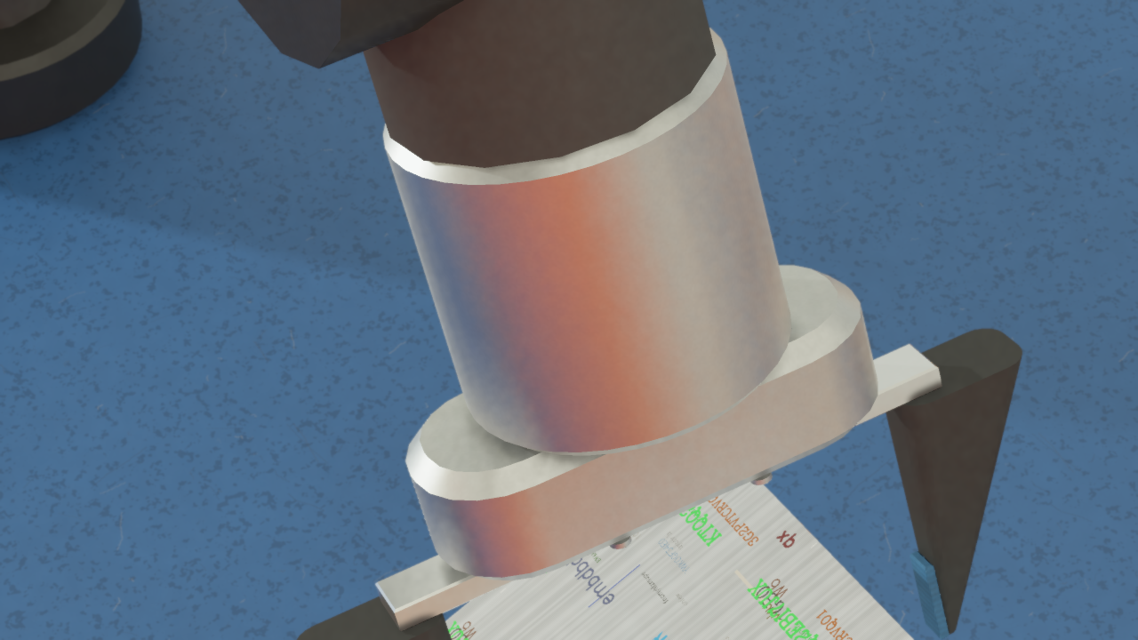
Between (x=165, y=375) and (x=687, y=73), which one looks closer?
(x=687, y=73)

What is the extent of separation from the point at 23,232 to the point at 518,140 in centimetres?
52.6

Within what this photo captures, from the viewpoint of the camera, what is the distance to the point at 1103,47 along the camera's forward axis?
109.1 centimetres

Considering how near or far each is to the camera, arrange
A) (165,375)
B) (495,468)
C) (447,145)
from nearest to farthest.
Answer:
(447,145), (495,468), (165,375)

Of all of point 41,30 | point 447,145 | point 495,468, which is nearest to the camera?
point 447,145

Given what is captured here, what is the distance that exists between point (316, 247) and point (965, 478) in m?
0.423

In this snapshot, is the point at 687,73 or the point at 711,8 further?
the point at 711,8

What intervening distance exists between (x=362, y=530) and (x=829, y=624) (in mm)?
315

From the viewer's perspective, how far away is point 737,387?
0.586m

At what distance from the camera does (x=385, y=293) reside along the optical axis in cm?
101.2

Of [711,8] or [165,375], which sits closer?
[165,375]

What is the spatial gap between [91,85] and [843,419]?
20.95 inches

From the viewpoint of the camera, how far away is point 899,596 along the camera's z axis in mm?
907

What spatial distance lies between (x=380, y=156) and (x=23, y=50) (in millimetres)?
137

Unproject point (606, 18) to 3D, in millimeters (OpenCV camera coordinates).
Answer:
(7, -57, 541)

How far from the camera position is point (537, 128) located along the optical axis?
54.8cm

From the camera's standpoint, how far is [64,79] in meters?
1.068

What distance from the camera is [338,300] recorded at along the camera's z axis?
3.316ft

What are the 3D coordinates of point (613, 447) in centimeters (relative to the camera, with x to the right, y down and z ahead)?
(0.9, 2.6, 58.4)

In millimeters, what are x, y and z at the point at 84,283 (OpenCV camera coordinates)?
(-172, -13, 1022)

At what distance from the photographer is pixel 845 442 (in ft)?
3.132

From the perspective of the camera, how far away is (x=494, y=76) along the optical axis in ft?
1.783

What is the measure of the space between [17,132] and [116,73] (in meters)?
0.045
